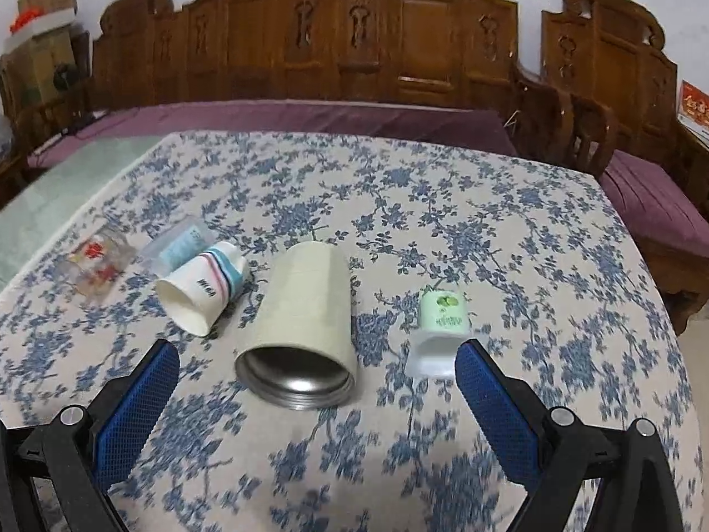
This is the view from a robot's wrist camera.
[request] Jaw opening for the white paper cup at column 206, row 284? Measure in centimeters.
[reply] 5.8
